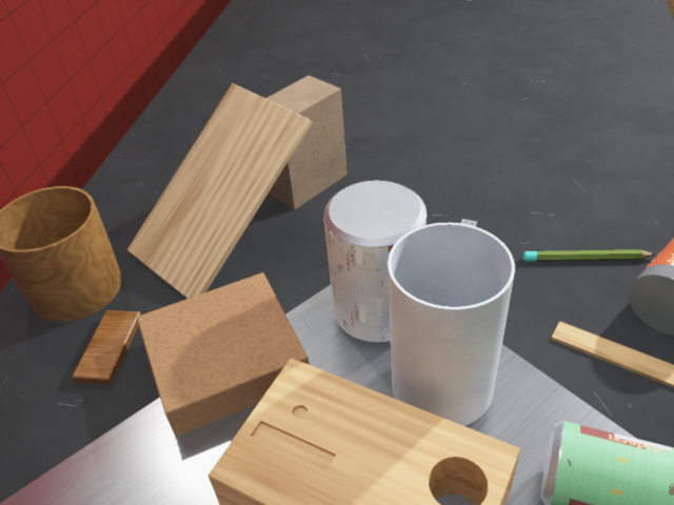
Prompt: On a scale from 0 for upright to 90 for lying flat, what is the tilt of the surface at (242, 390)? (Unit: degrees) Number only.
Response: 0

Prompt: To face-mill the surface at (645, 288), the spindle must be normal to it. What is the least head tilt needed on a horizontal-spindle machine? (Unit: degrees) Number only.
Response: 0

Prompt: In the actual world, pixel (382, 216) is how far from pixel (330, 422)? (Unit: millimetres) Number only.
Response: 147

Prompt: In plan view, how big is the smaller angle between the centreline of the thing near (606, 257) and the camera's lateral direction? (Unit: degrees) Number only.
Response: 3

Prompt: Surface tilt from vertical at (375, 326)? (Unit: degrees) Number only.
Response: 0

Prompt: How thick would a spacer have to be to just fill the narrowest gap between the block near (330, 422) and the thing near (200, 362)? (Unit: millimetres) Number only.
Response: 7

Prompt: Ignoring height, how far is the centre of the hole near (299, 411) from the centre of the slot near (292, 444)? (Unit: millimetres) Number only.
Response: 24

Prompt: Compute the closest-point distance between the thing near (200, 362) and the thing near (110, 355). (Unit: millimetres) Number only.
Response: 13

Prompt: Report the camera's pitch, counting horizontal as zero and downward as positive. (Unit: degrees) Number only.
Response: 43

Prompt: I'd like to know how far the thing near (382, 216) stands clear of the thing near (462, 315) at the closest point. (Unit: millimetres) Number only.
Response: 14

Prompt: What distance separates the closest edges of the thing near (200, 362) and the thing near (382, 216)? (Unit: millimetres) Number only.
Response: 40

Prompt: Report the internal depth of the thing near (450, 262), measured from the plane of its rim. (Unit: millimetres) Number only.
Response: 123

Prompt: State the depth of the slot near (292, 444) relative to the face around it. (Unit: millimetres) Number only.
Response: 3

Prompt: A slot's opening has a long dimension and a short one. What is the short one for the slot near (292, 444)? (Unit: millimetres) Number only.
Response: 12

